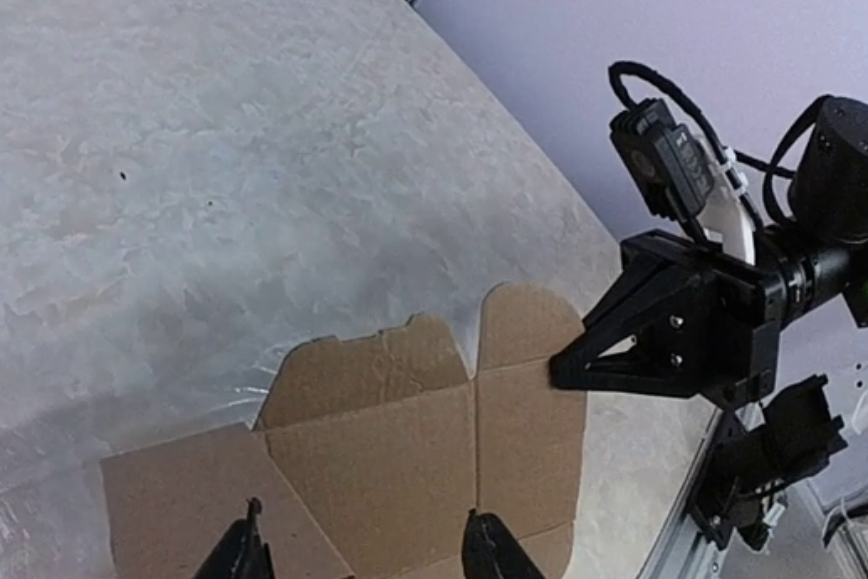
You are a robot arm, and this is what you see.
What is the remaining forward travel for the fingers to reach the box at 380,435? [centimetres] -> about 12.1 cm
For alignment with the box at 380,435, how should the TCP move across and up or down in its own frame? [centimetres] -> right: 0.9 cm and down: 9.1 cm
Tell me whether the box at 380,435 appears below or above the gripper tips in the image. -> above
